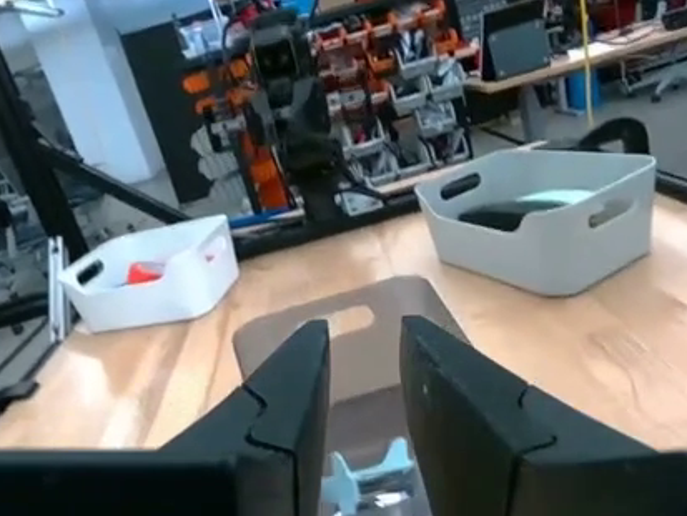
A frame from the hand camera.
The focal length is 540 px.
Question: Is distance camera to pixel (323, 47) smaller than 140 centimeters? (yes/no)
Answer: No

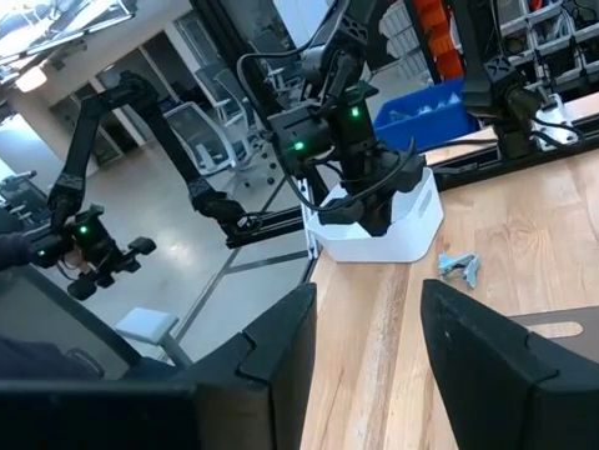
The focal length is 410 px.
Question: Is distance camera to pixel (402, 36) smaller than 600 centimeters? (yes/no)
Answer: Yes

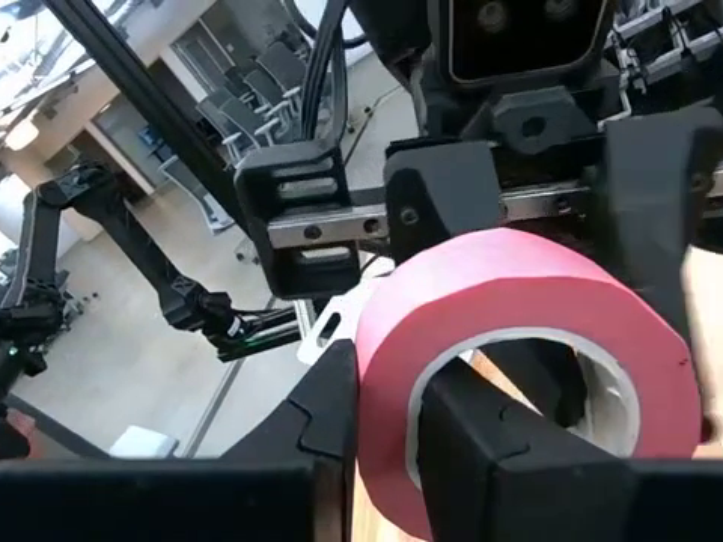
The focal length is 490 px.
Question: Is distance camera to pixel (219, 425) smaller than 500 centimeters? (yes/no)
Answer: Yes

